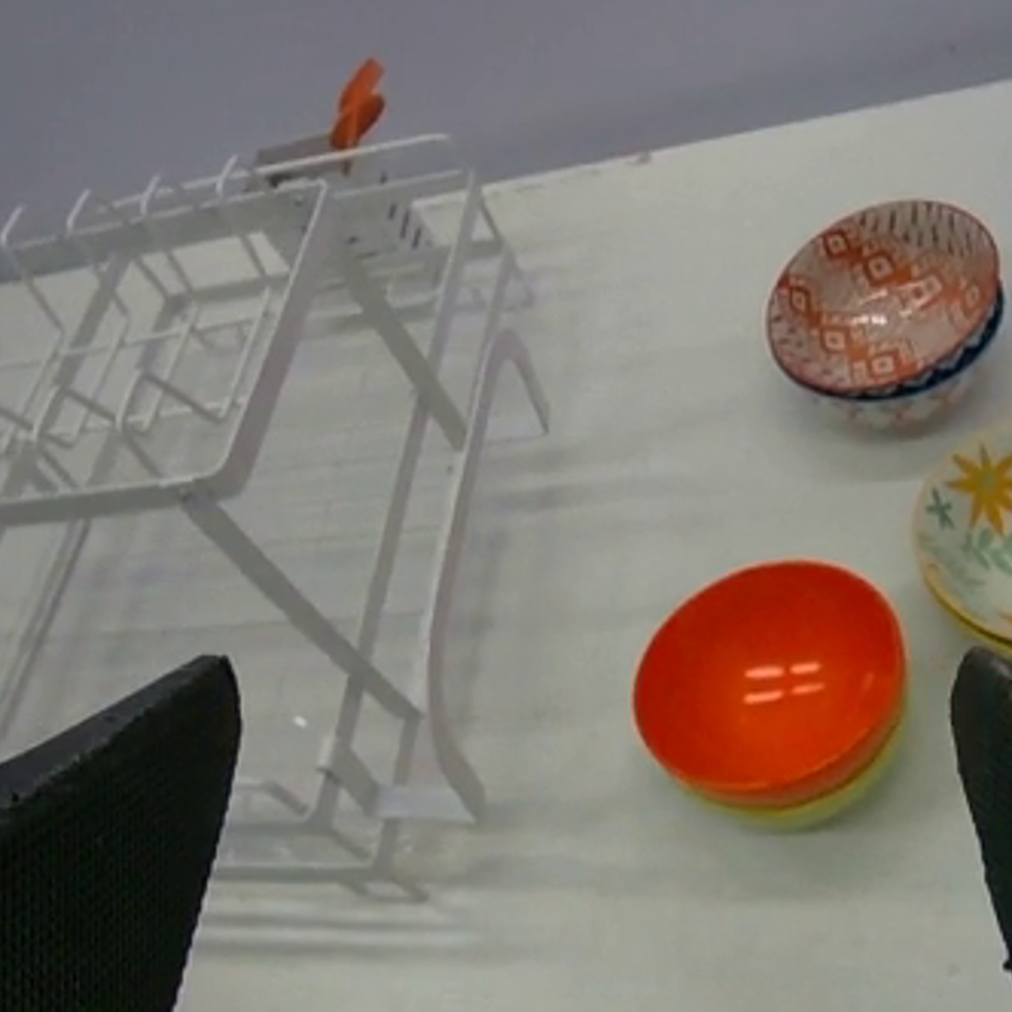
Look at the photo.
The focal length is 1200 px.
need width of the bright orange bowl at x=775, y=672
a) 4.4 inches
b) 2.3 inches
a)

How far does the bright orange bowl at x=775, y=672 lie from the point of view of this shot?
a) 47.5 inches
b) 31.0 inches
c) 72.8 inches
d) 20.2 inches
d)

